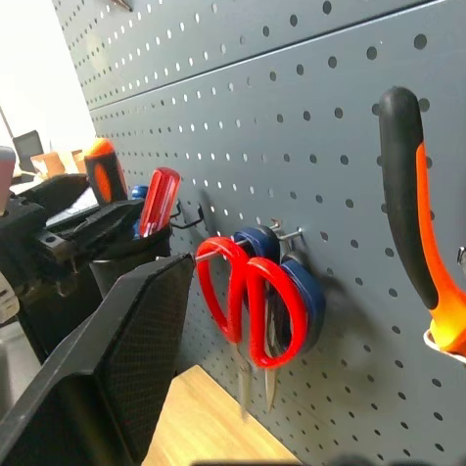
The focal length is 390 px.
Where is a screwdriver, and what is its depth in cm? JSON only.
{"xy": [106, 177], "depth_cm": 29.3}
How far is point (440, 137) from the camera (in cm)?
16.1
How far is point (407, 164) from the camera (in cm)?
12.7
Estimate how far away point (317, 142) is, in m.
0.219
